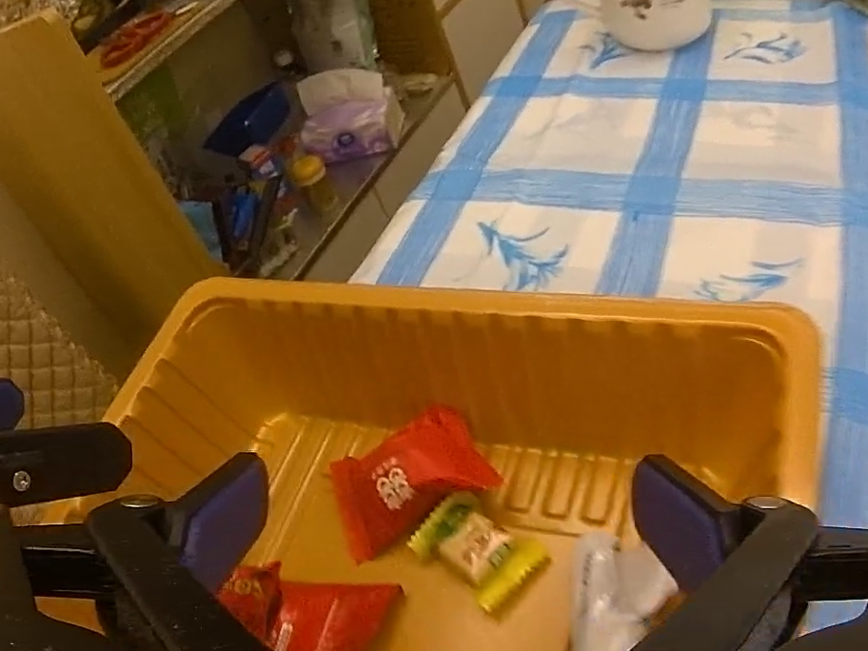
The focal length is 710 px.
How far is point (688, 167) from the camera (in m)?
0.379
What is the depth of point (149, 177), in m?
0.701
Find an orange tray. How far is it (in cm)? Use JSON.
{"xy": [565, 390], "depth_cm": 26.3}
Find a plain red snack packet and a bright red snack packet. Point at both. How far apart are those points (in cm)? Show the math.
Plain red snack packet: at (391, 489), depth ≈ 26.5 cm
Bright red snack packet: at (248, 592), depth ≈ 25.6 cm
Difference across the image ≈ 7.1 cm
Depth difference = 26.5 - 25.6 = 0.9 cm
Straight-line distance = √(difference across the image² + depth difference²) = √(7.1² + 0.9²) = 7.2 cm
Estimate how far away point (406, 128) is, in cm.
109.9
